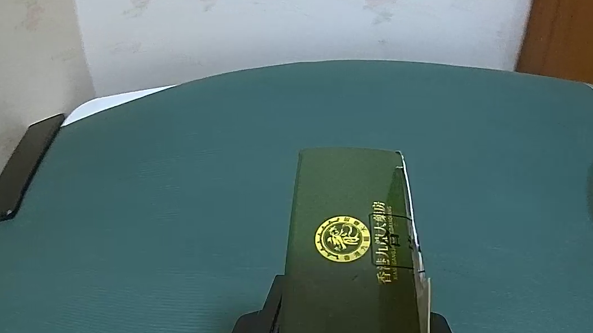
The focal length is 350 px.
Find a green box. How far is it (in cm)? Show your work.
Location: (356, 287)
Opposite edges: (285, 278), (428, 280)
Span in pixels = sqrt((428 - 285)^2 + (280 - 278)^2) = 143 px
Real span: about 3.7 cm
Depth = focal length * real span / span in pixels = 350 * 3.7 / 143 = 9.1 cm
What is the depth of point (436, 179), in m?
0.27
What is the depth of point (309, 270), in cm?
8.7
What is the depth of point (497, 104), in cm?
32.9
